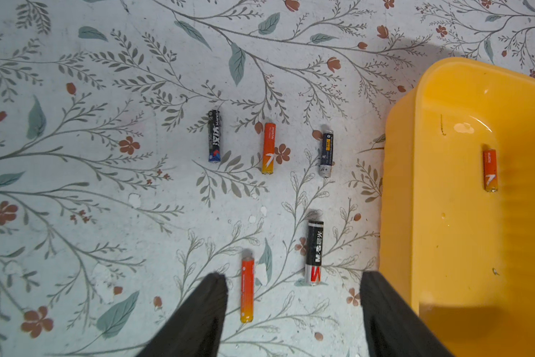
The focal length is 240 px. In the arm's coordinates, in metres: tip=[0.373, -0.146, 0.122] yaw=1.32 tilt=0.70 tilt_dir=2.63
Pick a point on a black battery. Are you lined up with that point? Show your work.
Black battery: at (214, 115)
Where the gripper would land if lowered vertically: (271, 239)
Error right in the picture: about -0.052 m
Error up in the picture: about 0.099 m
Picture right, in the arm's axes = (cos(yaw), sin(yaw)) = (cos(1.32), sin(1.32)) = (0.248, 0.969)
Picture up, in the arm's axes = (-sin(yaw), cos(yaw)) = (-0.969, 0.248)
Move = error right * picture right + error up * picture up = -0.052 * (0.248, 0.969) + 0.099 * (-0.969, 0.248) = (-0.109, -0.026) m
Goal = tip + move = (0.373, -0.146) + (-0.109, -0.026) = (0.264, -0.172) m
Distance to move = sqrt((-0.109)^2 + (-0.026)^2) = 0.112 m
Lined up (within 0.02 m)? 0.112 >= 0.02, so no
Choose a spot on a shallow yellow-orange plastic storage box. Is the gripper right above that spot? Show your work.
Shallow yellow-orange plastic storage box: at (488, 257)
Where the gripper would land if lowered vertically: (271, 239)
Error right in the picture: about 0.216 m
Error up in the picture: about -0.023 m
Picture right, in the arm's axes = (cos(yaw), sin(yaw)) = (cos(1.32), sin(1.32)) = (0.248, 0.969)
Picture up, in the arm's axes = (-sin(yaw), cos(yaw)) = (-0.969, 0.248)
Move = error right * picture right + error up * picture up = 0.216 * (0.248, 0.969) + (-0.023) * (-0.969, 0.248) = (0.076, 0.204) m
Goal = tip + move = (0.373, -0.146) + (0.076, 0.204) = (0.449, 0.058) m
Distance to move = sqrt(0.076^2 + 0.204^2) = 0.218 m
Lined up (within 0.02 m)? 0.218 >= 0.02, so no
